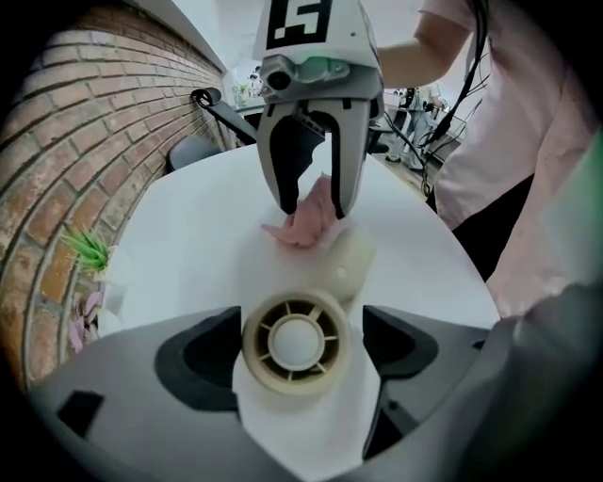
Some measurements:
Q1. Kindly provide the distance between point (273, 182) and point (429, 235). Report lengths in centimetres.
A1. About 21.9 cm, straight-line.

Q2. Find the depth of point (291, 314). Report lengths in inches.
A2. Maybe 3.4 in.

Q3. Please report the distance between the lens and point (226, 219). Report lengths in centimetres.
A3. Point (226, 219) sits about 18.6 cm away.

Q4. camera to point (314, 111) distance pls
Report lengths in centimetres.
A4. 8.9 cm.

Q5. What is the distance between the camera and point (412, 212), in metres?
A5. That's 0.188 m.

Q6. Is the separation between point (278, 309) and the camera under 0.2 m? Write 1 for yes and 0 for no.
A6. 1

